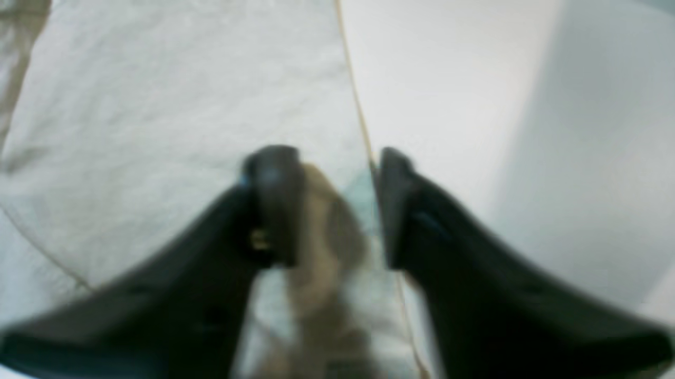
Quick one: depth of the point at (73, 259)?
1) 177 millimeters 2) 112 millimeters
2
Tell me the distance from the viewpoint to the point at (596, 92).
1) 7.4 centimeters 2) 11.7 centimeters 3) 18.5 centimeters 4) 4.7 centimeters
2
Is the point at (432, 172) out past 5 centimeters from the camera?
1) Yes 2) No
1
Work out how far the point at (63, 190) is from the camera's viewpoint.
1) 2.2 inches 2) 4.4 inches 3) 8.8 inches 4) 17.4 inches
2
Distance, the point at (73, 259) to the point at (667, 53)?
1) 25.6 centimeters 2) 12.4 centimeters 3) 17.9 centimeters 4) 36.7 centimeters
1
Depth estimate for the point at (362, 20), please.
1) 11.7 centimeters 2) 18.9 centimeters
1
